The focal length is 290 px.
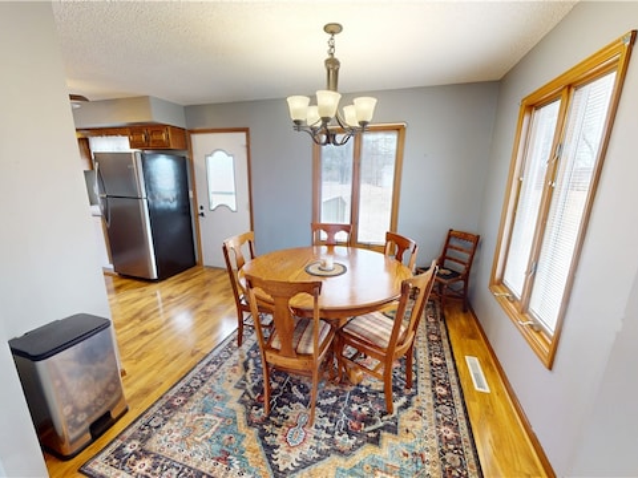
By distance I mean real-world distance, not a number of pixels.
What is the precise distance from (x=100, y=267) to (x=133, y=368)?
36.0 inches

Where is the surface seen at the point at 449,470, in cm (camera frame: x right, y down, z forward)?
(64, 114, 141)

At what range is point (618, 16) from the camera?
1189 millimetres

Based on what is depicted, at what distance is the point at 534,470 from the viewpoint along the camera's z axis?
141cm

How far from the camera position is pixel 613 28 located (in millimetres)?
1218

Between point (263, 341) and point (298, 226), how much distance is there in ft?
7.35

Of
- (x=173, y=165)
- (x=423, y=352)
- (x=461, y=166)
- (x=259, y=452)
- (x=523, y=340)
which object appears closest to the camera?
(x=259, y=452)

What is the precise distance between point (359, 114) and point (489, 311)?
195 centimetres

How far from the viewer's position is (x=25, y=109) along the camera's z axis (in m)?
1.33

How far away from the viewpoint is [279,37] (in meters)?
1.91

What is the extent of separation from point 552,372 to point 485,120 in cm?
238

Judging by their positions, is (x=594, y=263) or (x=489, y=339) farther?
(x=489, y=339)

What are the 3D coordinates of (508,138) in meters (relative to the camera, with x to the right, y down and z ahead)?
(1.60, -0.85, 2.41)

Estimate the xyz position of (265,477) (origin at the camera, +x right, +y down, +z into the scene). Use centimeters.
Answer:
(-26, 115, 137)

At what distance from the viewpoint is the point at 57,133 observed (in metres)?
1.45

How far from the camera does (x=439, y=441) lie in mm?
1558

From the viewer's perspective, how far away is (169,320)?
2810 millimetres

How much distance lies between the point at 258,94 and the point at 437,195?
2.34 meters

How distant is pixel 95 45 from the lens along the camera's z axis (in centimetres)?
201

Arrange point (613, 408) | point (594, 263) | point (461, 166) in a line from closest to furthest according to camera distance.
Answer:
point (613, 408), point (594, 263), point (461, 166)

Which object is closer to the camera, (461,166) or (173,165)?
(461,166)

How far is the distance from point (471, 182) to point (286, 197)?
2.14m

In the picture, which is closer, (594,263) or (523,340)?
(594,263)
